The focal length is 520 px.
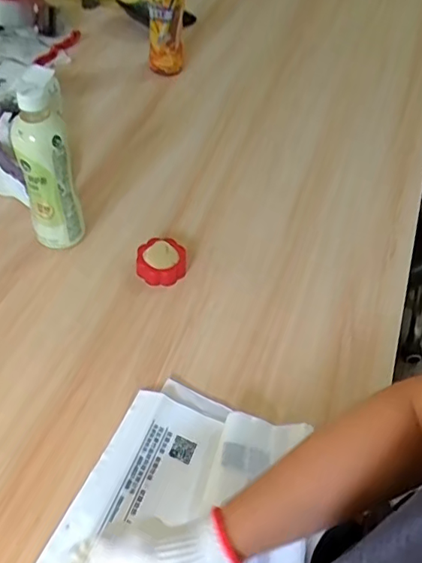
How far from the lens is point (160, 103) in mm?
1005

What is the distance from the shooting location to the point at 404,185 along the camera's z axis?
1.283 meters

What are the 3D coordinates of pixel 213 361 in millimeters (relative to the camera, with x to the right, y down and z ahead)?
(3, 94, 608)

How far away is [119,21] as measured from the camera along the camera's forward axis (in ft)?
3.509

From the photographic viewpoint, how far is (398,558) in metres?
0.262

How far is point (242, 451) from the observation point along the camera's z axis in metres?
0.512

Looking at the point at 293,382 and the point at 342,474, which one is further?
the point at 293,382

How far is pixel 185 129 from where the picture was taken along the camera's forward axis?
3.381 feet

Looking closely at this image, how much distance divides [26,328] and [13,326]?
1.5 cm

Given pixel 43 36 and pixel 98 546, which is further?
pixel 43 36

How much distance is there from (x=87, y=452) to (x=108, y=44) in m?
0.859

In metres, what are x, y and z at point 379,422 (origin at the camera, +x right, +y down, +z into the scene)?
(0.131, 0.110, 0.402)

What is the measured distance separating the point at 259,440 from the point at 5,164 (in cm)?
48.3

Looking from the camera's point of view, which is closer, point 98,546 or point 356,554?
point 356,554

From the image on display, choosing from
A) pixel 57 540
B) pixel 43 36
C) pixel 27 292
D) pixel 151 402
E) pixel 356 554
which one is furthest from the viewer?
pixel 43 36

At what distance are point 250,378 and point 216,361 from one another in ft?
0.146

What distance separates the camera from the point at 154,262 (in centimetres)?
67.1

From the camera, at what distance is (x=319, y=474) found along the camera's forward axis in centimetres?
40.5

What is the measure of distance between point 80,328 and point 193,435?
0.629 ft

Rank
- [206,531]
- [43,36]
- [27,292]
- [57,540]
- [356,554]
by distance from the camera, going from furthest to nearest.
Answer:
[43,36], [27,292], [57,540], [206,531], [356,554]

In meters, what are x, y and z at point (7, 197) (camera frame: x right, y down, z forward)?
(-0.288, -0.119, 0.742)

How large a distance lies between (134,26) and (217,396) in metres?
0.798

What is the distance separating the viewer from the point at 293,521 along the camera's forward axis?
1.304 ft
